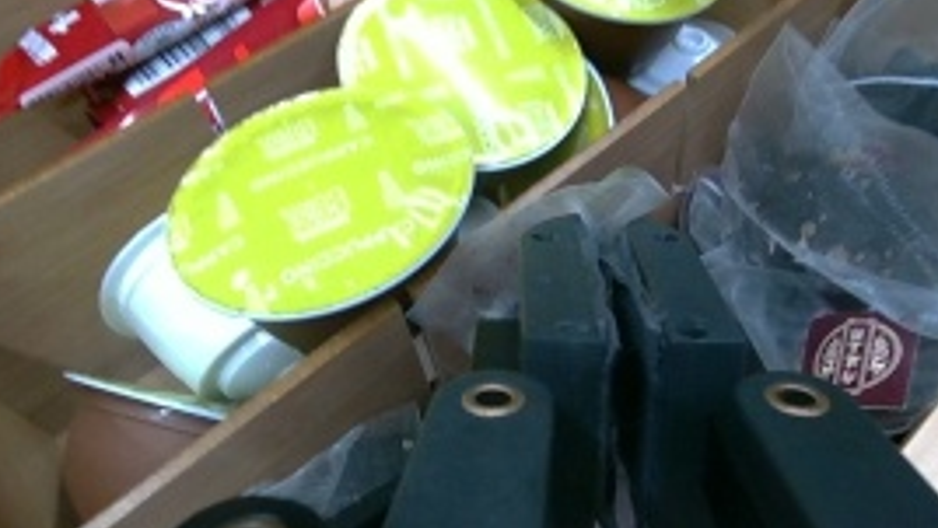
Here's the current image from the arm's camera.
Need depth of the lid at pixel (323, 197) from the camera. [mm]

roughly 125 mm

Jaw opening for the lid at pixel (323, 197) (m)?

roughly 0.051 m

